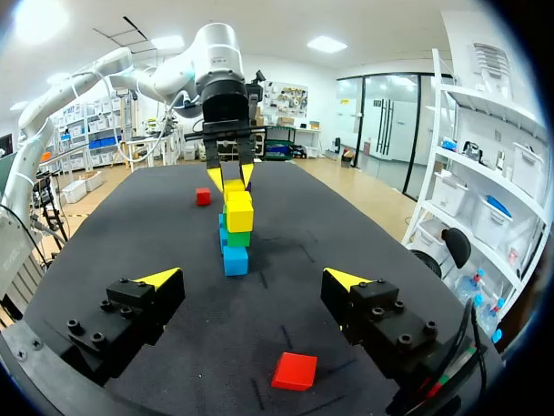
I'm trying to tell which is farther from the camera, the surface at x=383, y=157 or the surface at x=124, y=260. Reply in plain English.

Farther: the surface at x=383, y=157

I'm trying to tell which is farther from the camera, the surface at x=284, y=345 or the surface at x=170, y=281. Reply in plain English.

Farther: the surface at x=284, y=345

camera to the surface at x=189, y=127 distance pls
Reply in plain English.

Estimated at 370 cm.

Give the depth of the surface at x=317, y=65 relative to the camera. Reply in plain English.

I'd estimate 385 cm.

Given 500 cm, is the surface at x=368, y=111 nearer the camera than that? (yes/no)

yes

